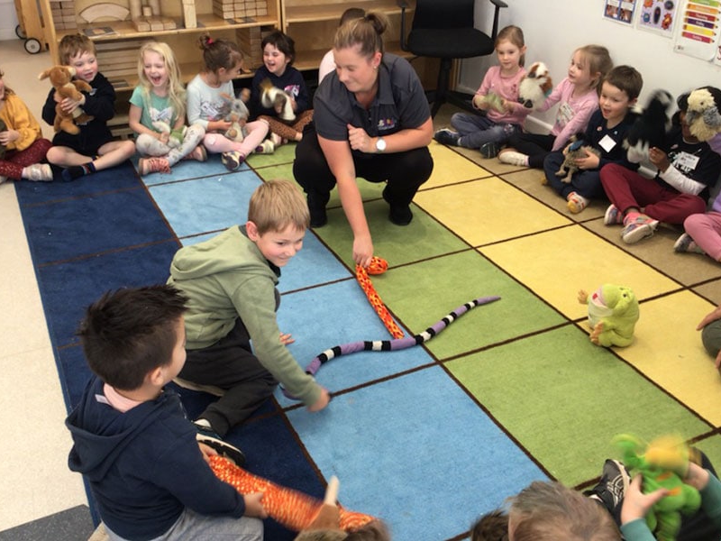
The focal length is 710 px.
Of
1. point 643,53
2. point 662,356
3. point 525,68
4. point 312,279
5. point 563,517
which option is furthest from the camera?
point 525,68

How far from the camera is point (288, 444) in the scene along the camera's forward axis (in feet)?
6.66

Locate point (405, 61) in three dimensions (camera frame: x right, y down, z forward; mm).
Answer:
(194, -906, 3067)

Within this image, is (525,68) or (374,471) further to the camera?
(525,68)

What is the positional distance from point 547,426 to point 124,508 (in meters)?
1.23

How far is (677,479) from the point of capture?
1296 millimetres

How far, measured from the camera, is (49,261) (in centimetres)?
294

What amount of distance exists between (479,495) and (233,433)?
725 millimetres

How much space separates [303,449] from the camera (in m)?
2.01

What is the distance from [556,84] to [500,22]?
654 millimetres

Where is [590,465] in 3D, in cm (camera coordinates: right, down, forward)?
(63, 54, 195)

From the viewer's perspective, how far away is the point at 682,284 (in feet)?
9.31

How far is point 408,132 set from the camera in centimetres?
308

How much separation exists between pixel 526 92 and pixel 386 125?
1.26 m

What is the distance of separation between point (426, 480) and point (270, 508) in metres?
0.45

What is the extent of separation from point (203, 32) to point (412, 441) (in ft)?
11.3

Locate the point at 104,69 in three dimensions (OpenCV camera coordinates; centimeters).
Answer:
(-154, -121, 424)

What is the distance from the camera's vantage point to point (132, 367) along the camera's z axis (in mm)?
1335

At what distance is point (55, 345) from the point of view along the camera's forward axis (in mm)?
2413

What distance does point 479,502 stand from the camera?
72.8 inches

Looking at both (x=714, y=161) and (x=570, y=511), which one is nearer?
(x=570, y=511)

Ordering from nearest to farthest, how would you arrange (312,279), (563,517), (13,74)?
(563,517)
(312,279)
(13,74)

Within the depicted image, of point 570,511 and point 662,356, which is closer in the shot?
point 570,511
